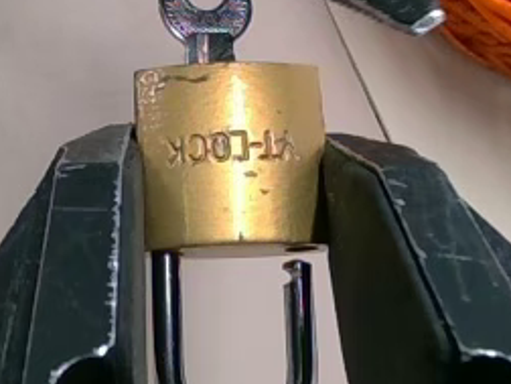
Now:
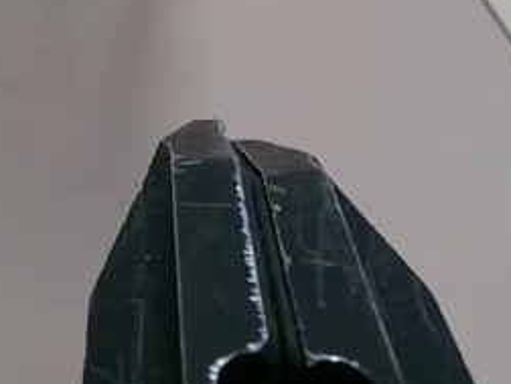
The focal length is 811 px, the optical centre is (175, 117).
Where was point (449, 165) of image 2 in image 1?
out of view
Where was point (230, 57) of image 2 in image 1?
[220, 346]
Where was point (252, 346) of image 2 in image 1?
on the gripper
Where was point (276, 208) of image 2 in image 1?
on the gripper
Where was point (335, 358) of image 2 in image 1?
on the gripper
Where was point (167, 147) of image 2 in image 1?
on the gripper
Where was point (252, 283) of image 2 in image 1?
on the gripper
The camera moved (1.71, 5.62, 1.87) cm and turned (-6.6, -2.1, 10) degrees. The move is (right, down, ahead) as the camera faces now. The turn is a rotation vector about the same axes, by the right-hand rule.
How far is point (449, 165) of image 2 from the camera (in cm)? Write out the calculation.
Match in image 1: out of view, so can't triangulate
Depth ≈ 25.1 cm
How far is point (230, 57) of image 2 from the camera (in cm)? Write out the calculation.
Match in image 1: (220, 346)
Lens distortion: small
With the camera's turn undone = (220, 346) rotated by (6.6, 2.1, -10) degrees = (279, 235)
Disparity in y = 235 - 57 = 178 px
Pixels from centre = 235 - 117 = 118 px
Depth = (focal length × move down - pixels from centre × move ahead) / disparity = (811 × 5.62 - 118 × 1.87) / 178 = (4557.82 - 220.66) / 178 = 4337.16 / 178 = 24.4 cm
